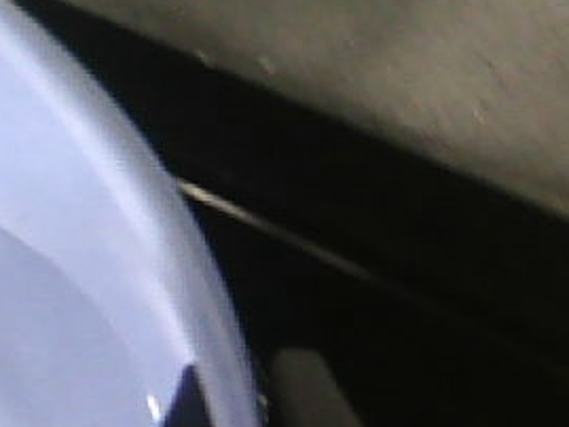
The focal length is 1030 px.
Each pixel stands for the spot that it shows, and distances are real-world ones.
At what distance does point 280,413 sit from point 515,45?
287 millimetres

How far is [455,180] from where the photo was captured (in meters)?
0.347

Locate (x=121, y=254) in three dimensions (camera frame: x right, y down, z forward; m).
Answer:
(-0.022, 0.005, 0.138)

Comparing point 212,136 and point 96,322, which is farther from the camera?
point 212,136

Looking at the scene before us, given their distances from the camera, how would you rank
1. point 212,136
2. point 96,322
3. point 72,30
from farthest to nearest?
point 72,30 > point 212,136 > point 96,322

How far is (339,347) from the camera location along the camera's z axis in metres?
0.337

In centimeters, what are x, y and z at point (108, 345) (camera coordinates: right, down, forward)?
(-2.4, 1.8, 14.5)

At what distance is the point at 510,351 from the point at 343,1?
144 millimetres

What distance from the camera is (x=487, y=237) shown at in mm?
339

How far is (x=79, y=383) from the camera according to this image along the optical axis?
146 mm

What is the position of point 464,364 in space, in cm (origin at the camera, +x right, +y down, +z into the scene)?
(5.6, 4.7, 32.7)

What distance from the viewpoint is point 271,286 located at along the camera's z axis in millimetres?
348

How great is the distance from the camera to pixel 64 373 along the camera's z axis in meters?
0.147

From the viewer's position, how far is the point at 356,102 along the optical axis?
0.368 m

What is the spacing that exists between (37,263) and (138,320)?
1.9cm

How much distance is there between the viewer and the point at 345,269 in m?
0.345

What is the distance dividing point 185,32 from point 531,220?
148 mm

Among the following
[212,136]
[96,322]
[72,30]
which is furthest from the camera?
[72,30]

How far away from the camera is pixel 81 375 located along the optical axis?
14.6 centimetres

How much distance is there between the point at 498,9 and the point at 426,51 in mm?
30

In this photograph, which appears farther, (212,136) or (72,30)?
(72,30)

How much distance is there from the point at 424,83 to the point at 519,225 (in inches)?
2.47
